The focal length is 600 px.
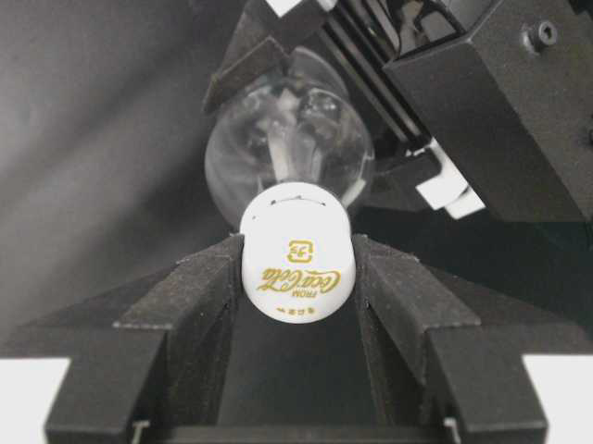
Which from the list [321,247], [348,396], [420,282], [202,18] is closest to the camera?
[420,282]

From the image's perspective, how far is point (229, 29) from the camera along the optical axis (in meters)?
0.297

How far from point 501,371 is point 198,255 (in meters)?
0.073

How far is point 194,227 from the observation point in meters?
0.335

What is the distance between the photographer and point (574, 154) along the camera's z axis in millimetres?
137

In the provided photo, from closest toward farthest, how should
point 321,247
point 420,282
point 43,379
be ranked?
point 43,379
point 420,282
point 321,247

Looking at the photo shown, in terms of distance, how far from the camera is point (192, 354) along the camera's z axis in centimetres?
10.3

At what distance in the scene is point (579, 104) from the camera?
0.137 m

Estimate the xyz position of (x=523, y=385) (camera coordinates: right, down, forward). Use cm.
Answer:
(3.0, 2.0, 7.8)

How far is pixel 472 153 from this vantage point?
5.74 inches

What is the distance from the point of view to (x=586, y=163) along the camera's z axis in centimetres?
13.9

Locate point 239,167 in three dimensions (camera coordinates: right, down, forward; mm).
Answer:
(-18, -21, 202)

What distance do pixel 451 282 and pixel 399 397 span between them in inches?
1.02

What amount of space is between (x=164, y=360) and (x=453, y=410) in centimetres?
4.2

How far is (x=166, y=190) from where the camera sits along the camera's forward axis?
32.6 centimetres

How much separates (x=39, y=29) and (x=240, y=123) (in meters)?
0.150

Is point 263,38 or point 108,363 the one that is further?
point 263,38

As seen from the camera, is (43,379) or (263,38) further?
(263,38)

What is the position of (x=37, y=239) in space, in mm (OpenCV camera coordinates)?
(-141, 5, 333)

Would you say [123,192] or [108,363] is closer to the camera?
[108,363]

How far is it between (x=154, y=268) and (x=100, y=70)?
112 mm

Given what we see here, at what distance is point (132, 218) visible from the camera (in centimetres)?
33.1
